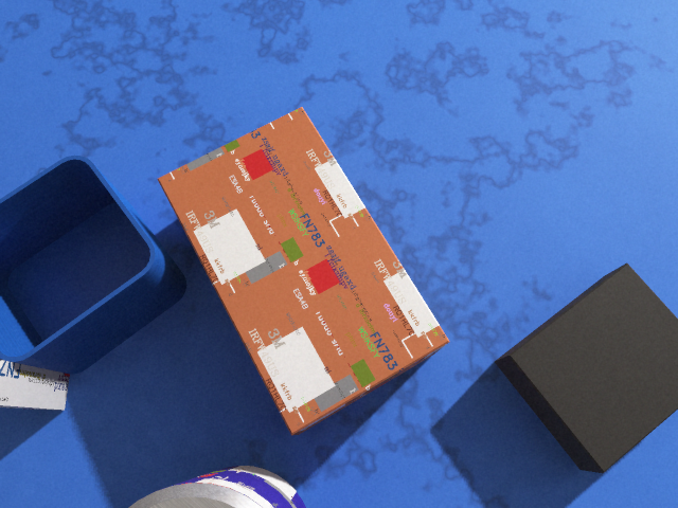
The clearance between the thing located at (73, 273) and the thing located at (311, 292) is 1.5 cm.
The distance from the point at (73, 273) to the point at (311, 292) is 14.8 cm.
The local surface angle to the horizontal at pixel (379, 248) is 0°.
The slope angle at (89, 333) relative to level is 90°.
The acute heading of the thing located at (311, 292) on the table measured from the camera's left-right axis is 60°.
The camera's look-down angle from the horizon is 73°.
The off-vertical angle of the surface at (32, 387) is 0°.
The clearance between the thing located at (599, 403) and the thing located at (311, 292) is 3.3 cm.
